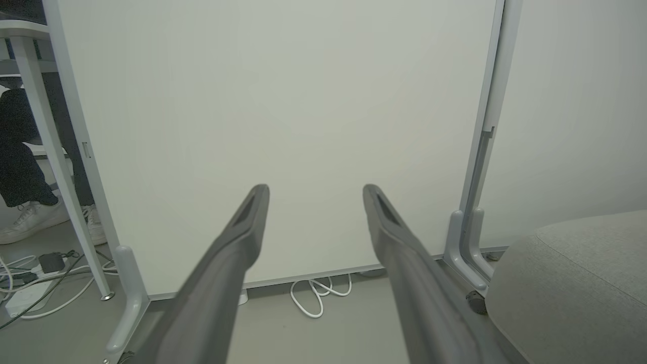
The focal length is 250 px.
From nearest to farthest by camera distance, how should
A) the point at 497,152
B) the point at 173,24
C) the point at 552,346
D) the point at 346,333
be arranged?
the point at 552,346, the point at 173,24, the point at 346,333, the point at 497,152

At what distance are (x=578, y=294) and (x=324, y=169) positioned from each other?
53.6cm

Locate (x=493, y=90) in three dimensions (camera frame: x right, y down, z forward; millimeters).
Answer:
(470, -232, 675)

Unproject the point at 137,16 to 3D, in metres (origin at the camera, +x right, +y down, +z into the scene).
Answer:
(-0.372, -0.314, 0.470)

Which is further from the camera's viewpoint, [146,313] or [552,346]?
[146,313]

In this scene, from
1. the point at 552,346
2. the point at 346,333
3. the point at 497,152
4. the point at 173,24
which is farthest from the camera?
the point at 497,152

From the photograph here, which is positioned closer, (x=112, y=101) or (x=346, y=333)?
(x=112, y=101)

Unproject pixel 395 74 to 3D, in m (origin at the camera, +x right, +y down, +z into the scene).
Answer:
(0.176, -0.245, 0.605)

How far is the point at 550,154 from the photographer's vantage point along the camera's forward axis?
779 mm

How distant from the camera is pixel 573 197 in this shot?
2.838ft

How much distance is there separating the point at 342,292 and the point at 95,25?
903 millimetres

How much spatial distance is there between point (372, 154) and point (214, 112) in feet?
1.318

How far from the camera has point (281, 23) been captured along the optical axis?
0.524 m

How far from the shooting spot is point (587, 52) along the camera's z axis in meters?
0.679

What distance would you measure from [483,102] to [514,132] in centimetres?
15.7

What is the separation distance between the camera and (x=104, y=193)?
0.564 m

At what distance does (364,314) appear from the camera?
702 millimetres

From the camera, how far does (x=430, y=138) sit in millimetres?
680

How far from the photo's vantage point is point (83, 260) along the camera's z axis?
3.006 ft

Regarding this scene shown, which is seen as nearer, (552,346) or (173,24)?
(552,346)

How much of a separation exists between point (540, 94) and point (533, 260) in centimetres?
51.9

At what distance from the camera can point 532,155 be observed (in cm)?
76.7

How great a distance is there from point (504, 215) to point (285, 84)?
83.2 cm
